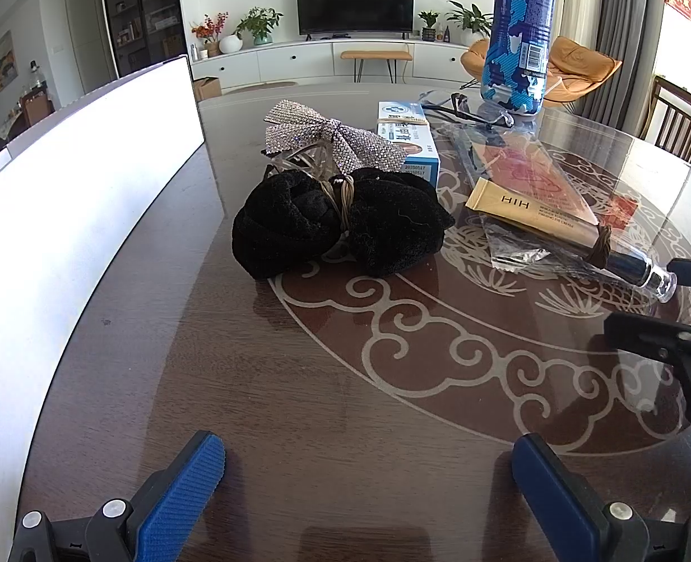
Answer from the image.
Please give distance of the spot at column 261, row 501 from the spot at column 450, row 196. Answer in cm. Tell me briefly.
Best guess: 20 centimetres.
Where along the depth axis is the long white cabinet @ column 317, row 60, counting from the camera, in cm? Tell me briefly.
I'd estimate 224 centimetres.
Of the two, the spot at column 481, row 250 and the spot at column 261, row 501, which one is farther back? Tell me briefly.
Looks like the spot at column 481, row 250.
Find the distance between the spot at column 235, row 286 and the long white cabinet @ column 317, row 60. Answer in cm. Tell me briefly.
Around 269 centimetres.
